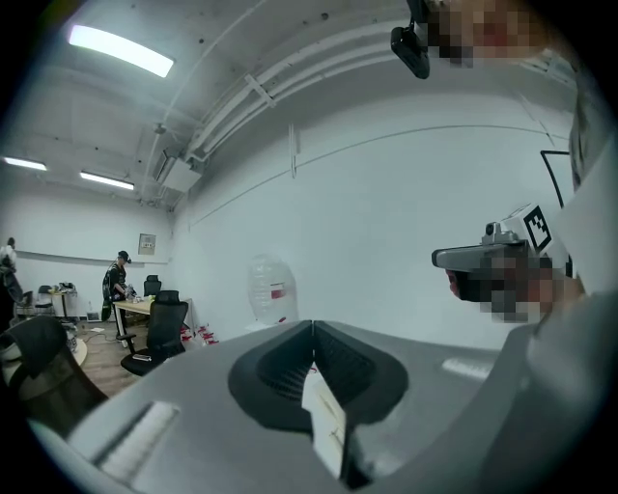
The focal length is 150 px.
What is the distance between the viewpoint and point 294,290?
109.1cm

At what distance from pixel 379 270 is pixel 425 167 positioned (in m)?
0.726

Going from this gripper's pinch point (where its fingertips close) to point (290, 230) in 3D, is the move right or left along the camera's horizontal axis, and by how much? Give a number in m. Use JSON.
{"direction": "left", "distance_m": 0.181}

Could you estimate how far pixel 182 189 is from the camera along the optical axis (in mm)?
2180

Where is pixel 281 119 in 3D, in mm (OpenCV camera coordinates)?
(-366, -1576, 1406)

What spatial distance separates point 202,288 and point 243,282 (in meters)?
1.162

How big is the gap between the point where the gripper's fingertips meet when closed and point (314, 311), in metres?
0.976

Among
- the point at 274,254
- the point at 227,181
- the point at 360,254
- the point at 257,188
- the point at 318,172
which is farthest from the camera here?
the point at 227,181

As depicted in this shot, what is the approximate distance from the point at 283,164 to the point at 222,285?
1.538 metres

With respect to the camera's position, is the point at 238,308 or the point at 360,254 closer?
the point at 360,254

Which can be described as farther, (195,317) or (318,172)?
(195,317)

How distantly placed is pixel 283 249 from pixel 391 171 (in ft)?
3.211

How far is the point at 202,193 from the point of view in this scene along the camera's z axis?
2246mm

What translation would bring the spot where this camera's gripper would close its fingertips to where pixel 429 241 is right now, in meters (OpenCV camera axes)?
(0.658, -0.094, 0.588)

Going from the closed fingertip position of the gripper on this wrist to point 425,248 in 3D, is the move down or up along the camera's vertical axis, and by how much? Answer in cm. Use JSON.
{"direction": "up", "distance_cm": 5.6}

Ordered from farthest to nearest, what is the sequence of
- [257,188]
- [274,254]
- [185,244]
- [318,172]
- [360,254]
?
[185,244] > [257,188] > [274,254] > [318,172] > [360,254]

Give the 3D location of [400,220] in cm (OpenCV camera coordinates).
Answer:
(52.7, -16.9, 78.4)

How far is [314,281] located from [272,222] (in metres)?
0.639

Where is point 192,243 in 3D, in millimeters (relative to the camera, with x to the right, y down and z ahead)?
(-2177, -95, 2240)

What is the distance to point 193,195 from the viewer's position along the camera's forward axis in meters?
2.521

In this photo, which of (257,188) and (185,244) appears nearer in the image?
(257,188)

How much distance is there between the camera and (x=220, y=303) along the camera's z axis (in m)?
1.607

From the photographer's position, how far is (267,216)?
4.253 ft

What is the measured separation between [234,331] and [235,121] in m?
2.313

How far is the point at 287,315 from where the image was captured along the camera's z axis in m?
1.031

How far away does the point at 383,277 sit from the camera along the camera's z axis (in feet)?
2.648

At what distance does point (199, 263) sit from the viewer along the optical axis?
6.588ft
